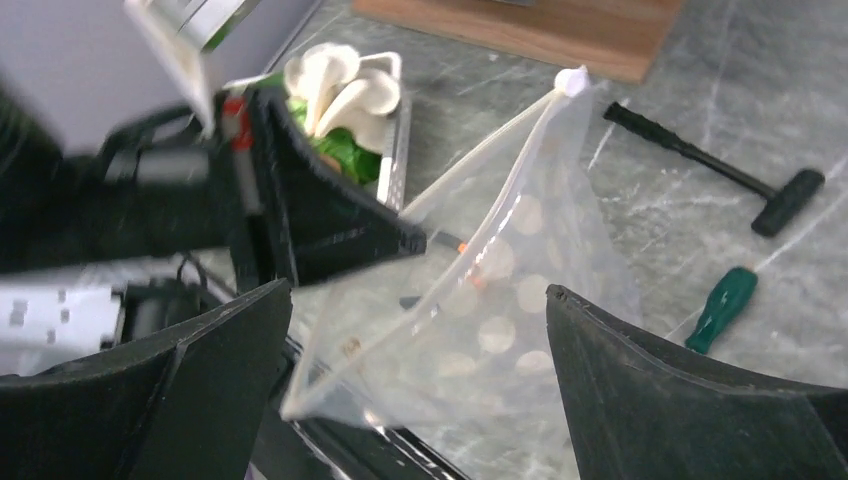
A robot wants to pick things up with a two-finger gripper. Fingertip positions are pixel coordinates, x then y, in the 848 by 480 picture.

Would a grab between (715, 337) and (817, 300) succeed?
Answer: No

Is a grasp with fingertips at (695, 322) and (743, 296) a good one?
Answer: No

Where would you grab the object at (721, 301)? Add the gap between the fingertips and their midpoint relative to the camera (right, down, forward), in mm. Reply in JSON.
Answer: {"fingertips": [[693, 295], [747, 325]], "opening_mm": 47, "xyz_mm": [257, 64, 384]}

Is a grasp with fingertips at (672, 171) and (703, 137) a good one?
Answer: Yes

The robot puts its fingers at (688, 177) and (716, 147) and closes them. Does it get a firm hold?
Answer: Yes

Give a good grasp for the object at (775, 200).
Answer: [[683, 167], [702, 146]]

